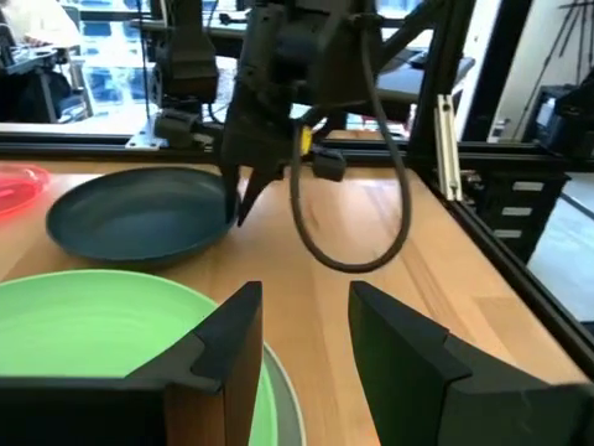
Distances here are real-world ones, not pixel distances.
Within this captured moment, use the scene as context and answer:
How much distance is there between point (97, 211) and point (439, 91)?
475mm

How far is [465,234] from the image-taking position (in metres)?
0.475

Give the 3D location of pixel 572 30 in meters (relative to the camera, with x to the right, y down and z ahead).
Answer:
(1.836, -1.290, 2.817)

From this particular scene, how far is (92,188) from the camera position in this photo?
434 millimetres

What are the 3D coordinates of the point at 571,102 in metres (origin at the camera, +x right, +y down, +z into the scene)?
(0.408, -0.180, 0.627)

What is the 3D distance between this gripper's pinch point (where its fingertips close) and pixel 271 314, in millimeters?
233

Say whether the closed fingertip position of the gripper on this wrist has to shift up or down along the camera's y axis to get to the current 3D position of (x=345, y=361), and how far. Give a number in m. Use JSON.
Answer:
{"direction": "down", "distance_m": 0.082}

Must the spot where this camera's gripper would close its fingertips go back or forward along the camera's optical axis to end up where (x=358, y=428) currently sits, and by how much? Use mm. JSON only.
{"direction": "forward", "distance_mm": 145}

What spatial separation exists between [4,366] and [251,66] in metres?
0.287

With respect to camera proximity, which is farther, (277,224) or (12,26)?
(12,26)

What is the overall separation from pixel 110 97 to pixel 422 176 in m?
2.589

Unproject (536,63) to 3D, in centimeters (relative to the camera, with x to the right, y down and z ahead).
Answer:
(166.7, -111.3, 292.1)

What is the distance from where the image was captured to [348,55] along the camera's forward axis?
289 millimetres

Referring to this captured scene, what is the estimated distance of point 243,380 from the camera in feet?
0.232

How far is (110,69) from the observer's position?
8.363 feet

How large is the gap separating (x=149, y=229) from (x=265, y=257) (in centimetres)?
13.0

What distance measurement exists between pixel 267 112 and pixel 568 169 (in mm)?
547

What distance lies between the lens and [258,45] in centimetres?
31.9

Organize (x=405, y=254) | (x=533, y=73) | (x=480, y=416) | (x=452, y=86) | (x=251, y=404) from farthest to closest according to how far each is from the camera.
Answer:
(x=533, y=73) > (x=452, y=86) > (x=405, y=254) > (x=251, y=404) > (x=480, y=416)

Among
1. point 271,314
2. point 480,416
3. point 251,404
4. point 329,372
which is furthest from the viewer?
point 271,314

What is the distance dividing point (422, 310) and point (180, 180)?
0.312 metres

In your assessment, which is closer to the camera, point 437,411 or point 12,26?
point 437,411

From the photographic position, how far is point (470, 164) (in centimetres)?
64.2

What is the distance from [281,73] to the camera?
322mm

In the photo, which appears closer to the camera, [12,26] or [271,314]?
[271,314]

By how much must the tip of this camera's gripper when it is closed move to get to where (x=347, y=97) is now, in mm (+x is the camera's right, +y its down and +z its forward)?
(35, -114, 192)

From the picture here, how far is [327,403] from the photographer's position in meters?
0.267
